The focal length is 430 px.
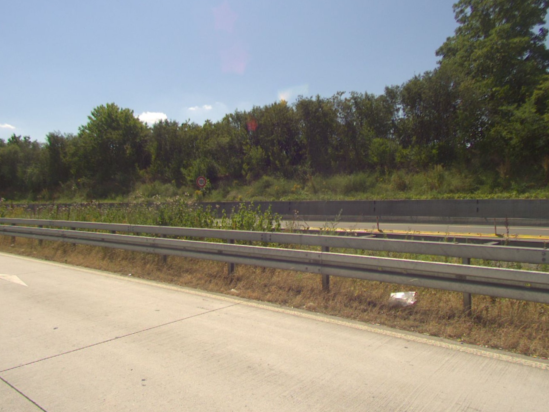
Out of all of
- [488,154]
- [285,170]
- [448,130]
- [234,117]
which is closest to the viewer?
[488,154]

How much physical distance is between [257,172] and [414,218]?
1254 cm

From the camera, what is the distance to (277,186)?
1054 inches

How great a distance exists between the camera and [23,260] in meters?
10.6

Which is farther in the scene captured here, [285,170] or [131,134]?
[131,134]

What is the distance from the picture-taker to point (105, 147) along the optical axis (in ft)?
133

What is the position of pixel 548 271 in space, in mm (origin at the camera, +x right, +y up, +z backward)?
(3686, -852, -5847)

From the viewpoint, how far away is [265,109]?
30.4m

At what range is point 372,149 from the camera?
81.6 feet

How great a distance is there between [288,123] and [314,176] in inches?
183

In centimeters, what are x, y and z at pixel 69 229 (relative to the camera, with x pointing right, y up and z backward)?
(-597, -67, -1231)

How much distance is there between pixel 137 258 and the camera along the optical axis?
9.57 metres

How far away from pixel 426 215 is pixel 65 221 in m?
15.3

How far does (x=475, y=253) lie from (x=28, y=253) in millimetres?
11175

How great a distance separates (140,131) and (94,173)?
8272 millimetres

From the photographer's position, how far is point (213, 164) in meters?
31.9

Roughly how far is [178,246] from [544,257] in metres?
5.82

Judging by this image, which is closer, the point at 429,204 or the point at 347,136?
the point at 429,204

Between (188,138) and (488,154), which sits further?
(188,138)

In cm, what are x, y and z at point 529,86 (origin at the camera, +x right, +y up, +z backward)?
(1226, 558, -2062)

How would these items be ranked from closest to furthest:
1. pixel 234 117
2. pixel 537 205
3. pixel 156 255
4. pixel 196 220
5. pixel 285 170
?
pixel 156 255 → pixel 196 220 → pixel 537 205 → pixel 285 170 → pixel 234 117

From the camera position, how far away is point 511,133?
2042 centimetres

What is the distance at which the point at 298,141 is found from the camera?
28.4 m
